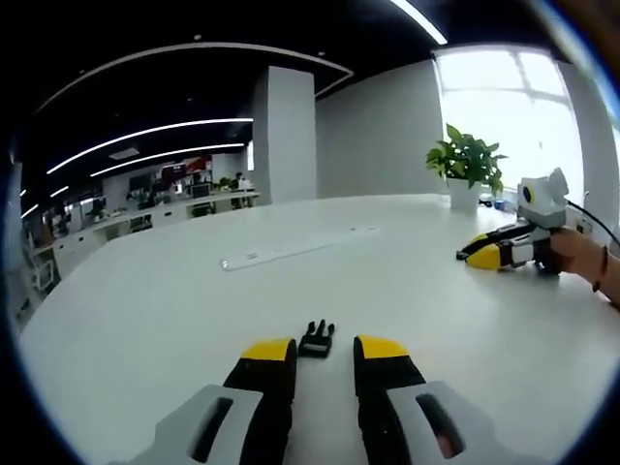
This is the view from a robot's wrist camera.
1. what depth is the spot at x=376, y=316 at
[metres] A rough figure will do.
around 0.14 m
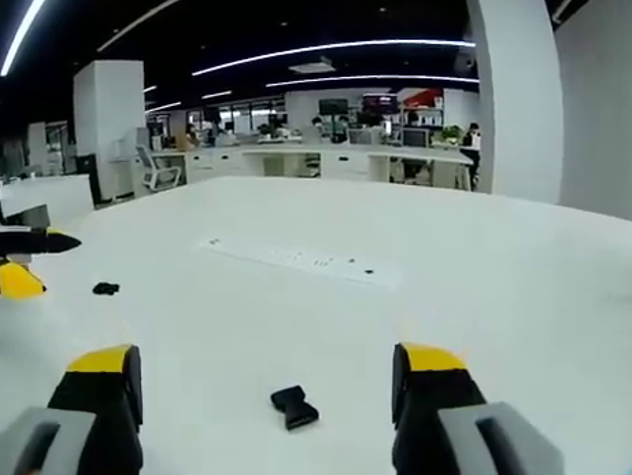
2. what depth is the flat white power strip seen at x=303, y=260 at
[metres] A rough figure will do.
around 0.36 m
